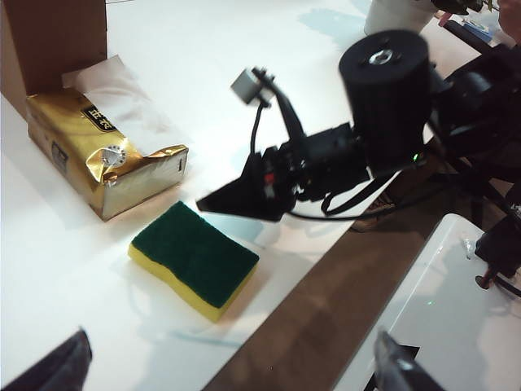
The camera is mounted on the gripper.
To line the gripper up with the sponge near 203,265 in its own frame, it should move 5 centimeters to the left and 14 centimeters down.
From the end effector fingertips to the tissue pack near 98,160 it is 30 centimeters.
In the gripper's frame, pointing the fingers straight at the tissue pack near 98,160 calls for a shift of 15 centimeters to the left and 6 centimeters down.
